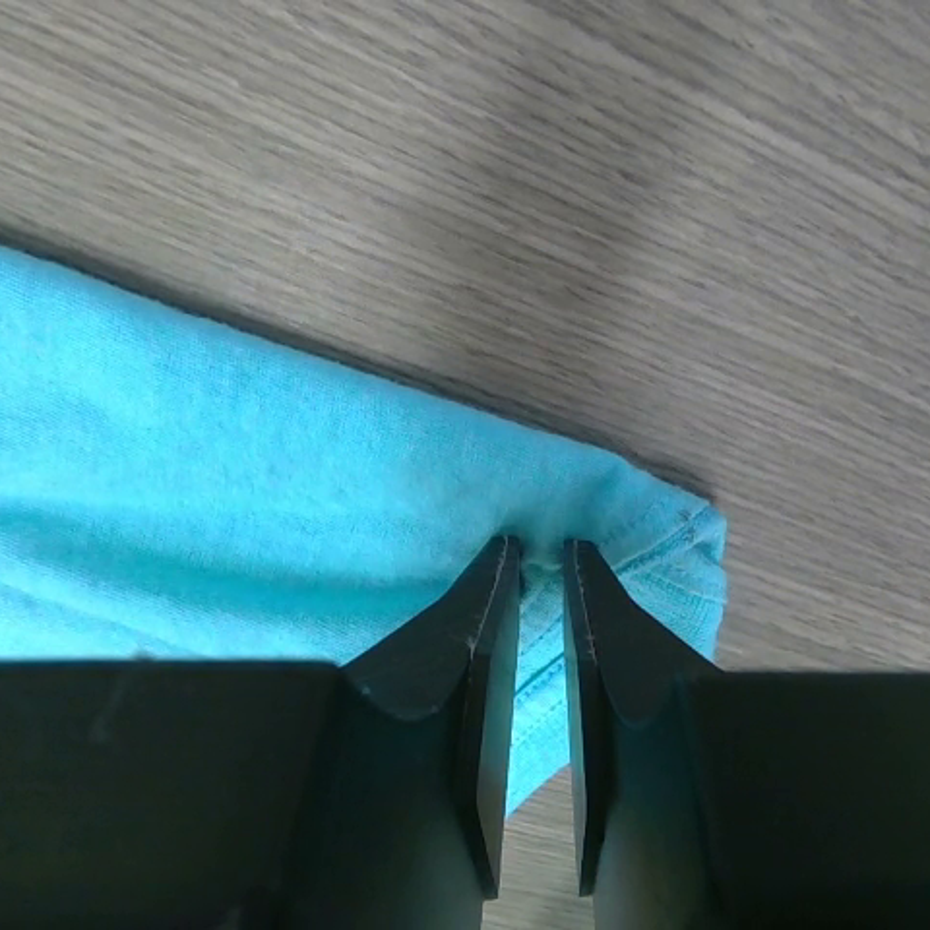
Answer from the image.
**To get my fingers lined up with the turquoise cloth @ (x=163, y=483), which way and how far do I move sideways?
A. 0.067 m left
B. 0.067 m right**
A

